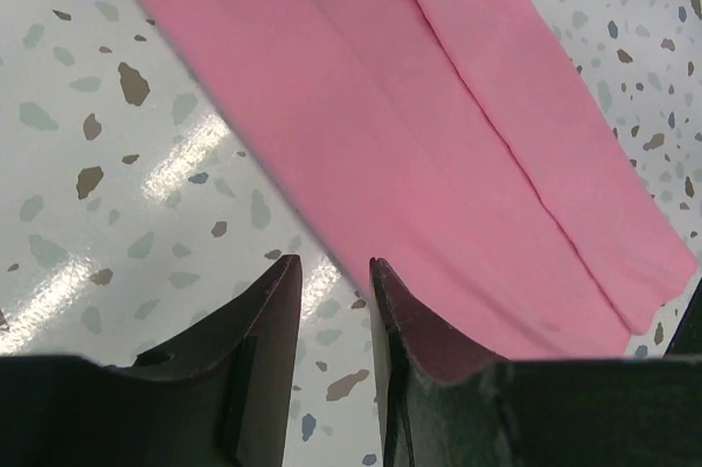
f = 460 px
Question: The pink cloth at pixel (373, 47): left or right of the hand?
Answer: right

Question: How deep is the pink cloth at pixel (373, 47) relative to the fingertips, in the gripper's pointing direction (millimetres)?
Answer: 200

